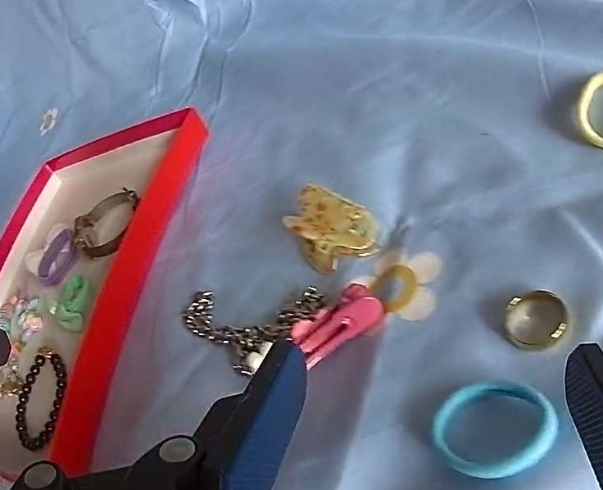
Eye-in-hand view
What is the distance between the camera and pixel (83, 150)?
roughly 444 millimeters
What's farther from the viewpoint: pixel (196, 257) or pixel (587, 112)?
pixel (196, 257)
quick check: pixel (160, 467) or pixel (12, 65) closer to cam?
pixel (160, 467)
